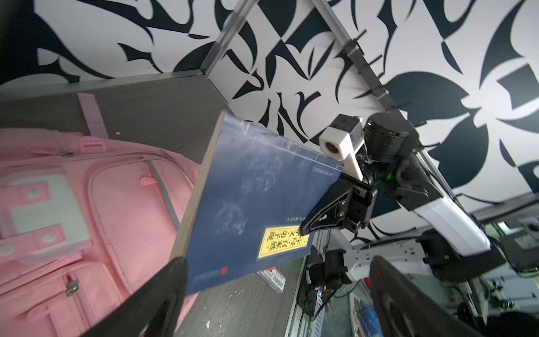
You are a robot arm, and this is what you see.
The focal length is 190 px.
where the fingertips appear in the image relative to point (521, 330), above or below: above
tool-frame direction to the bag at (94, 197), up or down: down
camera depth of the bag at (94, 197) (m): 0.287
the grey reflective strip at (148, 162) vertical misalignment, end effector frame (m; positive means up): -0.074
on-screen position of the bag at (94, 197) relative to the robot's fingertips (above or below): above
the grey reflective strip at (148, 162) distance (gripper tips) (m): 0.362
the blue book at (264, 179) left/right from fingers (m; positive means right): -0.008
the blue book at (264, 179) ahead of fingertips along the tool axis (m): 0.085
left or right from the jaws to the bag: left
